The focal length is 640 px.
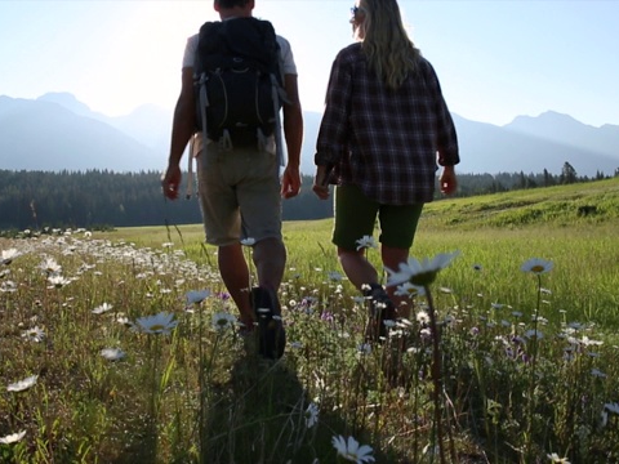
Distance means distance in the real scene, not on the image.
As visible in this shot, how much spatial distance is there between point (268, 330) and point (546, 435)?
1.41 meters

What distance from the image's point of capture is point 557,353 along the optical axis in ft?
12.0

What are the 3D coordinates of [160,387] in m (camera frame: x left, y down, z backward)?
(0.58, 0.60, -2.46)

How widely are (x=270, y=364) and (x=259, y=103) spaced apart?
153cm

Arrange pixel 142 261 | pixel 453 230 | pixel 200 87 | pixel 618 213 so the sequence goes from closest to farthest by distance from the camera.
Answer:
pixel 200 87, pixel 142 261, pixel 618 213, pixel 453 230

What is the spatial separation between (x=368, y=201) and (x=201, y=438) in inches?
99.4

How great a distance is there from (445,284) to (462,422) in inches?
145

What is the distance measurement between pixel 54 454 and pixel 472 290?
168 inches

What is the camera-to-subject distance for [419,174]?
415 cm

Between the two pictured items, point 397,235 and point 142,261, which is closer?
point 397,235

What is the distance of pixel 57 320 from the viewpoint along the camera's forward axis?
14.1ft

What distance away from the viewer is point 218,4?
160 inches

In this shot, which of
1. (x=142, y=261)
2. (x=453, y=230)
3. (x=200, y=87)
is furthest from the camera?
(x=453, y=230)

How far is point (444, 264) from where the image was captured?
1268 mm

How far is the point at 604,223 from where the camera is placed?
56.9 ft

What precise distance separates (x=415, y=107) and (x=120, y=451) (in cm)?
293

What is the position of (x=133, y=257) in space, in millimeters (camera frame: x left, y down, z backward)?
(1909, 272, -6891)

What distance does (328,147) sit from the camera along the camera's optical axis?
418 centimetres

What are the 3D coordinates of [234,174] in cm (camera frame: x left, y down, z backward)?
(48, -36, -402)

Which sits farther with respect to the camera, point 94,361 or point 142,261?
point 142,261

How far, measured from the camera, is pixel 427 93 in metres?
4.30

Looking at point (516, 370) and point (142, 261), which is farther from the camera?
point (142, 261)

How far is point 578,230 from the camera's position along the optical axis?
51.7ft
